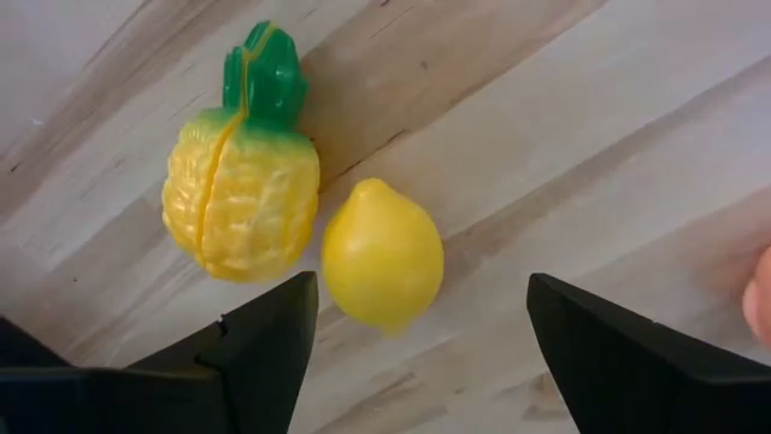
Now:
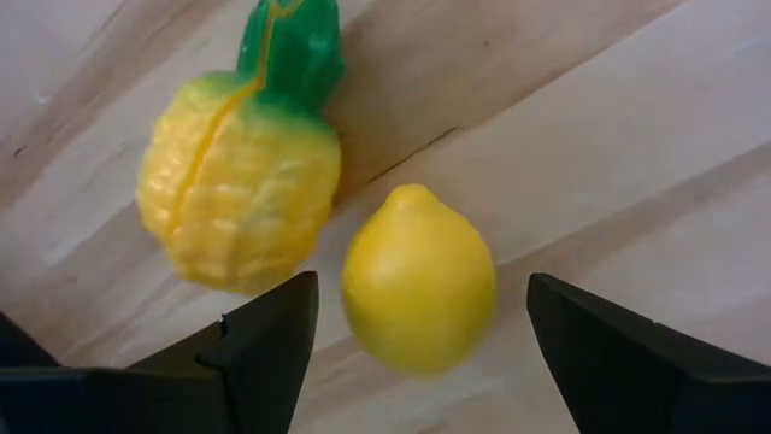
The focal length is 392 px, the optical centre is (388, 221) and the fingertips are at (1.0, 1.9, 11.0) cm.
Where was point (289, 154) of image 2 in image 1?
[278, 164]
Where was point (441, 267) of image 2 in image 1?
[396, 242]
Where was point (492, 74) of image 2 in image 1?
[429, 87]
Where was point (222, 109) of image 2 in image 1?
[220, 138]
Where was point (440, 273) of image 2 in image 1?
[395, 246]
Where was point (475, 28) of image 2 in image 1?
[413, 52]
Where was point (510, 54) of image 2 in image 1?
[444, 71]
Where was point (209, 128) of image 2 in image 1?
[213, 155]
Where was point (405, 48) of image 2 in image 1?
[358, 70]
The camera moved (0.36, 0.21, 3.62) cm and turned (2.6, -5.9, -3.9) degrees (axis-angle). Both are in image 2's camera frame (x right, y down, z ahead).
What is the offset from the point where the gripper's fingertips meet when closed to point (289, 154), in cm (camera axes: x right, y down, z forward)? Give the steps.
Same point in image 1: (278, 164)
Lens distortion: small
Without the rotation = (278, 164) rotated by (-2.6, 5.9, 3.9) degrees = (324, 177)
Parallax in x = 324 − 289 = 35 px
Pixels from centre = 324 − 388 = -64 px
Depth = (focal length × move right − pixels from centre × move ahead) / parallax = (392 × 0.36 − (-64) × 3.62) / 35 = (141.12 − (-231.68)) / 35 = 372.8 / 35 = 10.7 cm
Right of the camera = (x − centre x) × depth / focal length = (289 − 388) × 10.7 / 392 = -2.7 cm
Down from the camera = (y − centre y) × depth / focal length = (154 − 221) × 10.7 / 392 = -1.8 cm
From the fingertips = (right, down, depth) − fingertips = (-2.7, -1.8, 10.7) − (1.0, 1.9, 11.0) = (-3.7, -3.7, -0.3) cm
Between the fingers? no
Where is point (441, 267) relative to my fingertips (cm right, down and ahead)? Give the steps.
Same point in image 1: (396, 242)
Lens distortion: small
Without the rotation = (396, 242) rotated by (-2.6, 5.9, 3.9) degrees = (435, 262)
Parallax in x = 435 − 441 = -6 px, too small to triangulate
Depth ≈ 11.4 cm
Right of the camera = (x − centre x) × depth / focal length = (441 − 388) × 11.4 / 392 = 1.5 cm
Down from the camera = (y − centre y) × depth / focal length = (267 − 221) × 11.4 / 392 = 1.3 cm
From the fingertips = (right, down, depth) − fingertips = (1.5, 1.3, 11.4) − (1.0, 1.9, 11.0) = (0.5, -0.6, 0.4) cm
Between the fingers? maybe
